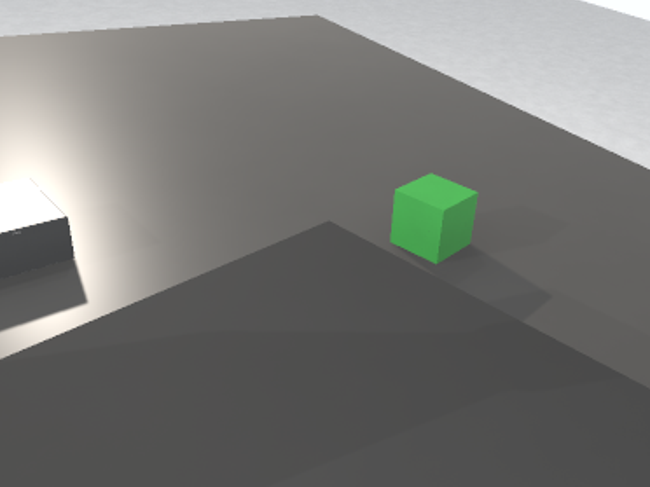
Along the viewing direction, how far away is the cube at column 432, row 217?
0.405 metres
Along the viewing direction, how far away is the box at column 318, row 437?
0.208 metres
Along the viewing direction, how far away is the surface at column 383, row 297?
0.271 metres
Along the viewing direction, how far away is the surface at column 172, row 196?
0.477 metres
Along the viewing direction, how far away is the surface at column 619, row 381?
0.231 metres
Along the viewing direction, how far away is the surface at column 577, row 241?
0.444 metres
